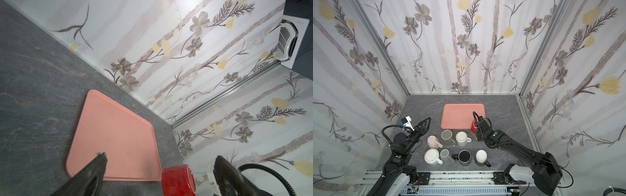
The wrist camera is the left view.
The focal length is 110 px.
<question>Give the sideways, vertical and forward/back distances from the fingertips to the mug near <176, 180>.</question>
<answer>right 51 millimeters / down 270 millimeters / forward 127 millimeters</answer>
